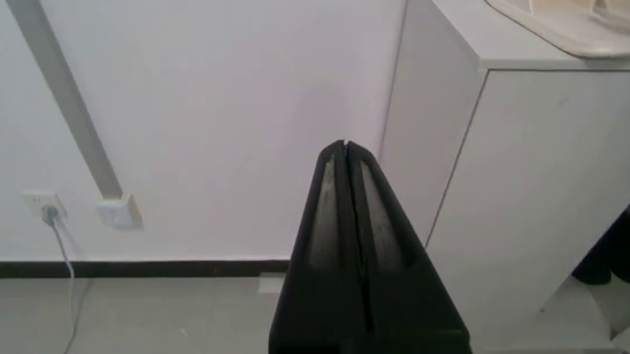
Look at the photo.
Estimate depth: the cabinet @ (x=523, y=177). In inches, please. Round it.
I'd estimate 19 in.

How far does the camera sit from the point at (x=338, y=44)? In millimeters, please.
Close to 649 mm.

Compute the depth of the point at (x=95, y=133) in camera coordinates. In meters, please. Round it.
It's about 0.74 m away.

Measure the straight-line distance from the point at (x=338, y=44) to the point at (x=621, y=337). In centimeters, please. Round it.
88 cm

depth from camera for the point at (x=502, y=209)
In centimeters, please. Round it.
51 cm or so.

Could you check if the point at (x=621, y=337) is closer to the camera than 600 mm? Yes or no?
no

